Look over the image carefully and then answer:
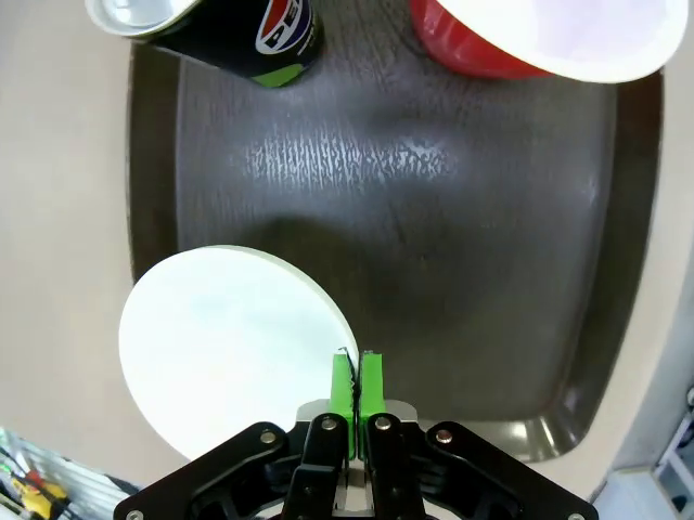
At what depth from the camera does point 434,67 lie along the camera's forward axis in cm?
17.7

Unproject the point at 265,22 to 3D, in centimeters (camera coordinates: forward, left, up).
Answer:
(10.5, 2.8, 7.8)

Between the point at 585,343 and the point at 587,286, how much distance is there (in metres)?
0.038

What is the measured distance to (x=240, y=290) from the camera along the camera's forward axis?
16.1 cm

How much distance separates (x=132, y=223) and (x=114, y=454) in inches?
9.54

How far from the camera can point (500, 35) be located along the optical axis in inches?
3.17

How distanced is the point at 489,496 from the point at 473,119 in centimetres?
16.9

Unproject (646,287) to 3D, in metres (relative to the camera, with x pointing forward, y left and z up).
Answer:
(0.206, -0.192, -0.012)

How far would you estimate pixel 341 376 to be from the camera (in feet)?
0.446

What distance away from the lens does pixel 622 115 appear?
17.4 cm

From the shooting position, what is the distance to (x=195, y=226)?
21.3cm

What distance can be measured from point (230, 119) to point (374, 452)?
0.578 feet

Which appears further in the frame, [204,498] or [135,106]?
[135,106]

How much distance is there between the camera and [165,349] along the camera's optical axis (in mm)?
172

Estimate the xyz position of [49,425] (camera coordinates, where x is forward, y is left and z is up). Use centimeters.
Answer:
(29.1, 30.7, -15.8)

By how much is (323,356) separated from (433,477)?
3.08 inches

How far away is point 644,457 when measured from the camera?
136.4 cm

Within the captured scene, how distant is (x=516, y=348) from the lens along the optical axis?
0.728 feet

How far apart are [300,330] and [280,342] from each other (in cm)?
1.3

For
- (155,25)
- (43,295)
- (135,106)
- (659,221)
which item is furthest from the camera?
(43,295)

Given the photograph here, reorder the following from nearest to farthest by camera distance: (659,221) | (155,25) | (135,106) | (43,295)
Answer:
(155,25) < (135,106) < (659,221) < (43,295)

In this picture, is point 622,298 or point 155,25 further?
point 622,298

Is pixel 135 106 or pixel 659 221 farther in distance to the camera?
pixel 659 221
